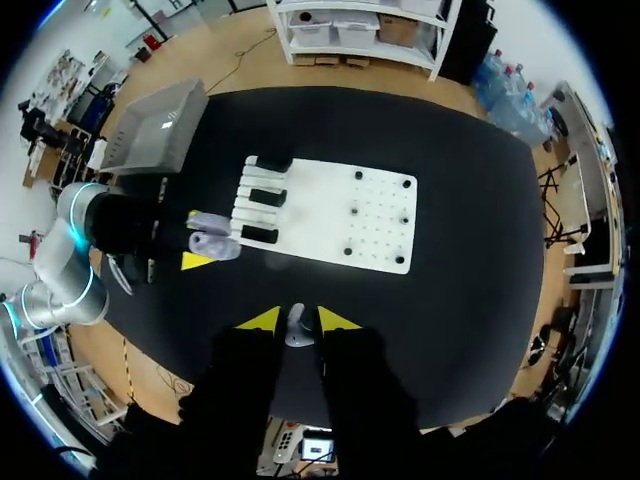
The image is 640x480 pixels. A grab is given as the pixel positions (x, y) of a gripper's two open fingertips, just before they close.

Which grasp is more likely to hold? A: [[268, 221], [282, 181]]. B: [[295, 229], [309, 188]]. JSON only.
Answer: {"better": "A", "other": "misses"}

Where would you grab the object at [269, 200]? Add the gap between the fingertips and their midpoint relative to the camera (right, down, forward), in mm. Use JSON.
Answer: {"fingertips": [[268, 212], [274, 187]], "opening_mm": 41, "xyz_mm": [-56, -52, 329]}

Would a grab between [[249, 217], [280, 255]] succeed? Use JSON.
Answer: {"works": true}

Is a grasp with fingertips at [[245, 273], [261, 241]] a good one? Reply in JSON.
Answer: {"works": false, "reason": "finger_hits_object"}

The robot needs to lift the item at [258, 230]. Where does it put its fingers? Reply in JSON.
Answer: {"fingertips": [[262, 249], [267, 223]]}

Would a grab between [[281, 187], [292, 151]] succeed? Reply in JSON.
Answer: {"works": true}

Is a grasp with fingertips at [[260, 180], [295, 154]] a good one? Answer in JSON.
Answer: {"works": true}

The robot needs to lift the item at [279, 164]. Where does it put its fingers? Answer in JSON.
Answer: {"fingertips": [[273, 178], [281, 155]]}

